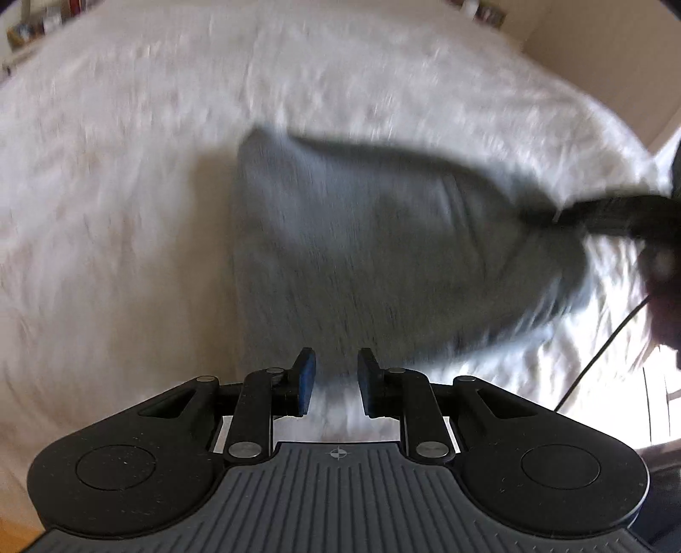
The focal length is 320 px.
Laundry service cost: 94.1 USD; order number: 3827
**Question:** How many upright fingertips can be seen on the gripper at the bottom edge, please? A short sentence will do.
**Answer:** There are two upright fingertips.

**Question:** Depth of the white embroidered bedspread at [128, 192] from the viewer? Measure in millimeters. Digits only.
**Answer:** 253

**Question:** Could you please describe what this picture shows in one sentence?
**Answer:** A piece of grey clothing or cloth lies on a wrinkled white covering, with a dark gripper in front and another dark device reaching in from the right.

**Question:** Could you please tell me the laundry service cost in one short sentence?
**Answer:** The laundry service cost is 94.1 USD.

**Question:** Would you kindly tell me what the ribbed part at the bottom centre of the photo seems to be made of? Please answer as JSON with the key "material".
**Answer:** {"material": "plastic"}

